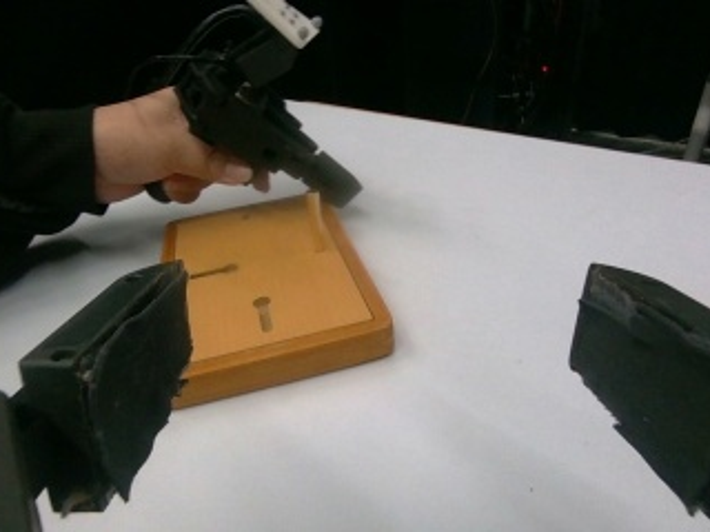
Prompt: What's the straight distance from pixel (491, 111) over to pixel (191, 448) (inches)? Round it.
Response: About 61 in.

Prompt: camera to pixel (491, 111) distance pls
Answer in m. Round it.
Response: About 1.56 m.

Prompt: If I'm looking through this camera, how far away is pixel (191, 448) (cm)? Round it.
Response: About 21 cm.

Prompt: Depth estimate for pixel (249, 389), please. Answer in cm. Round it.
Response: About 24 cm.

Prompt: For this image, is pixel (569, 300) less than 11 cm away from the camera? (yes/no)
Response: No.

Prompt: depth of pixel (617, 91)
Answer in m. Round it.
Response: About 1.54 m.

